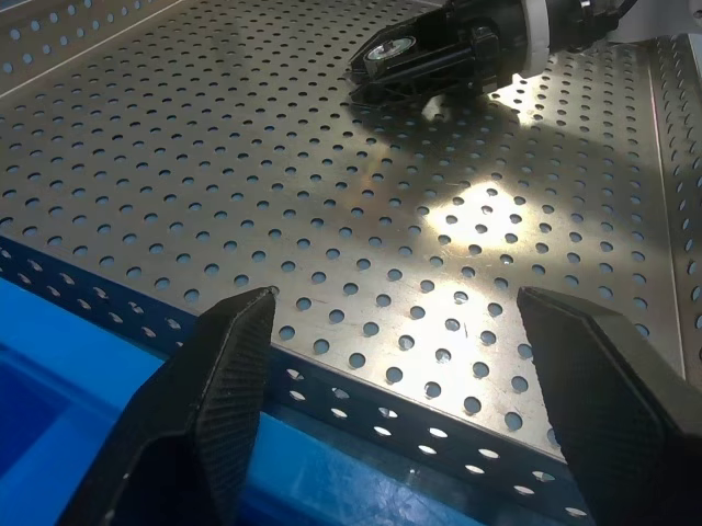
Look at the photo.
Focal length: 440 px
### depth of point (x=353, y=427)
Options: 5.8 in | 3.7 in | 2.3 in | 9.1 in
5.8 in

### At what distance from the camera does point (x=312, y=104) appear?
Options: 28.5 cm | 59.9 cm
28.5 cm

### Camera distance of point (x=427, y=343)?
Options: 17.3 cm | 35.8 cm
17.3 cm

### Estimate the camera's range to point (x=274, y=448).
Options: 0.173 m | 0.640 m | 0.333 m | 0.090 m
0.090 m

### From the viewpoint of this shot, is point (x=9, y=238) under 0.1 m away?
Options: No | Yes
No

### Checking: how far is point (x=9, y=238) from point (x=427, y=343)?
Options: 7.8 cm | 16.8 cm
16.8 cm

